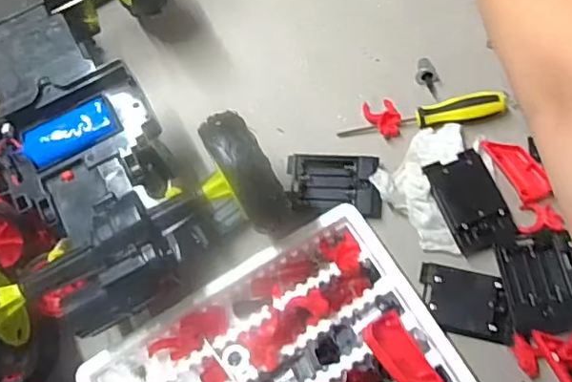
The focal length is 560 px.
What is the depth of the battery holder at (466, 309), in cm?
45.9
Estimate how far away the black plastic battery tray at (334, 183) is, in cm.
49.8
